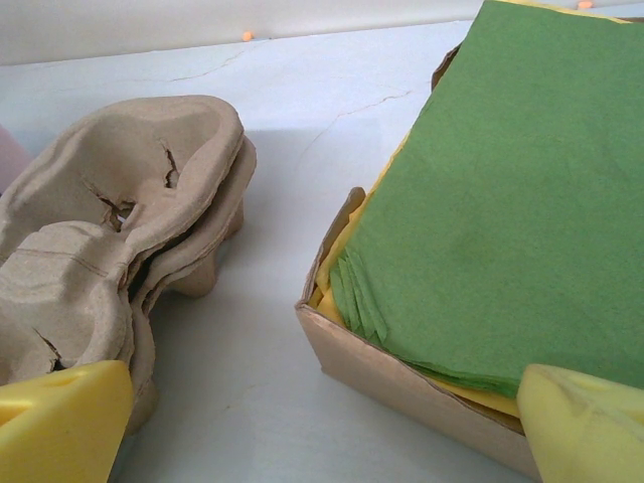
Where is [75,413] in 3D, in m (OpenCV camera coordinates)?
(-0.047, 0.033, 0.075)

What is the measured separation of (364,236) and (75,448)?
10.3 centimetres

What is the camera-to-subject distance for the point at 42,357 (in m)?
0.167

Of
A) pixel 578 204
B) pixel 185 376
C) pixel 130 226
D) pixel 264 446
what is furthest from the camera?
pixel 130 226

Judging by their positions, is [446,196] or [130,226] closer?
[446,196]

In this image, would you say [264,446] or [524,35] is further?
[524,35]

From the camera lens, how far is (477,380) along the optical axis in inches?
4.21

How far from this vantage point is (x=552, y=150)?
0.488 ft

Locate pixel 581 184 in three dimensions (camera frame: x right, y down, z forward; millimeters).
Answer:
(91, -20, 137)

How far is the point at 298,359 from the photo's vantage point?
0.177 m

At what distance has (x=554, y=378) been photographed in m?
0.082

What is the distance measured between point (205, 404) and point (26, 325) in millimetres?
77

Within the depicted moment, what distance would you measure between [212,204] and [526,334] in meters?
0.126

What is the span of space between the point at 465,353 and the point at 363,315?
3.2cm

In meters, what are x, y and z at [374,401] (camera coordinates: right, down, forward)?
(0.022, 0.064, 0.158)

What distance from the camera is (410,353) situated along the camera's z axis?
0.115 meters

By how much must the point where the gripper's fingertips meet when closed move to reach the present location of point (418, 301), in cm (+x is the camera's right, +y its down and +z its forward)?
(3.0, -1.5, 3.1)

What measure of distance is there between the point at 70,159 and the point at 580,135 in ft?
0.756

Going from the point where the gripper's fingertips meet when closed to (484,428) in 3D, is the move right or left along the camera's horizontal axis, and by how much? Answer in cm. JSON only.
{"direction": "right", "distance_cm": 4.6}

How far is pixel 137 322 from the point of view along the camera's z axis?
138mm

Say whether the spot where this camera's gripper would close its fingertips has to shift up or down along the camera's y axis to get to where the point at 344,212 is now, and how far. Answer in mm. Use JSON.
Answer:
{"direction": "up", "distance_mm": 45}

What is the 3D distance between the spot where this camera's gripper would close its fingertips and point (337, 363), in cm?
5.3

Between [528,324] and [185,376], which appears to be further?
[185,376]

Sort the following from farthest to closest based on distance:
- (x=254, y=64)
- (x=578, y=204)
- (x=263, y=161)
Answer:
(x=254, y=64)
(x=263, y=161)
(x=578, y=204)

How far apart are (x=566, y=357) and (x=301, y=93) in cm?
28.0

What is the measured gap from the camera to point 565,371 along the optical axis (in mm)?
85

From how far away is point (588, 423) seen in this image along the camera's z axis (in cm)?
7.1
